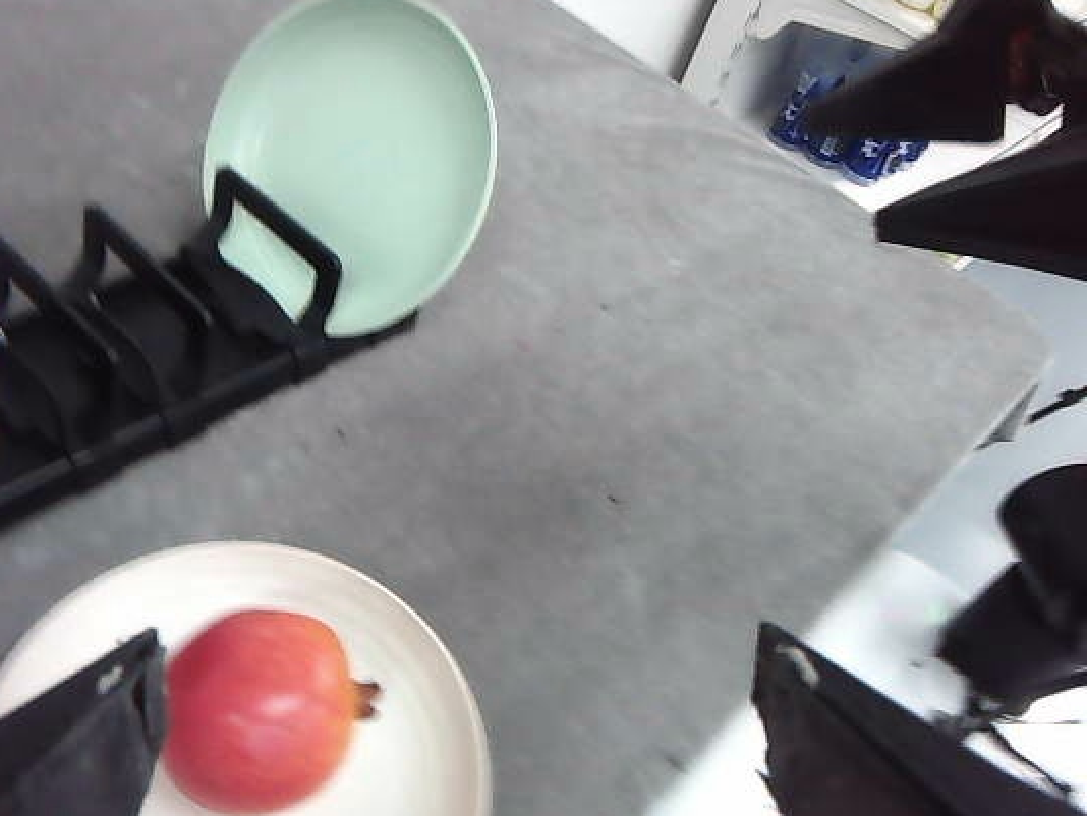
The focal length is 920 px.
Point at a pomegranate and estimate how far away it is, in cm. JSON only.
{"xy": [265, 698], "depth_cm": 36.0}
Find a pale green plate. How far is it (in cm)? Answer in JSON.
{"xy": [351, 112], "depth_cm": 58.2}
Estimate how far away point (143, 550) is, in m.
0.457
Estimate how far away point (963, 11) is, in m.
0.296
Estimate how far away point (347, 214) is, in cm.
58.0
